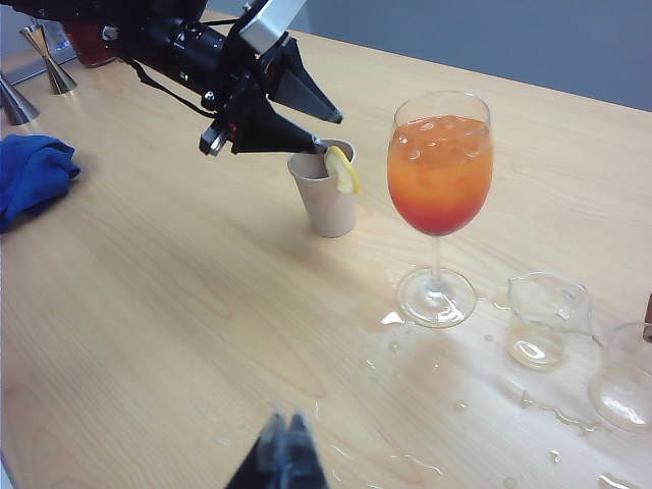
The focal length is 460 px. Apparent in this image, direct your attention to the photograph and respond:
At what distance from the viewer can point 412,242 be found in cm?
51.6

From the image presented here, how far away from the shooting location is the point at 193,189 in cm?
65.2

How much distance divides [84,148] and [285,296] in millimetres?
524

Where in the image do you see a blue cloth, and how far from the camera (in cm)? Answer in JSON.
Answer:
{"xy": [31, 178], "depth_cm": 63.4}

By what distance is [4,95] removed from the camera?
0.851 metres

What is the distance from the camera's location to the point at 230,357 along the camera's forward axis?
0.444 m

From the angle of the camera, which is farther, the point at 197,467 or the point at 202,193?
the point at 202,193

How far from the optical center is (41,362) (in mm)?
474

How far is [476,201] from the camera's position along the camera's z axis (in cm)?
33.4

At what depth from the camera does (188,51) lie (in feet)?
1.291

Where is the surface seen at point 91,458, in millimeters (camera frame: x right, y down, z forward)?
(-203, 182, 391)

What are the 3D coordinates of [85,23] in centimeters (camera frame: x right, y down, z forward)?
(-19.5, -17.3, 36.7)

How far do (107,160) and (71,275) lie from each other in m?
0.257

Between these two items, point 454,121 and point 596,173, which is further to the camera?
point 596,173

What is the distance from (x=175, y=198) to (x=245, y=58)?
0.990ft

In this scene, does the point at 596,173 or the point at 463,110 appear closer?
the point at 463,110

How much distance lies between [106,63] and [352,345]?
3.156 feet

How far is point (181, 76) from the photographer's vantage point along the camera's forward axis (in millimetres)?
405
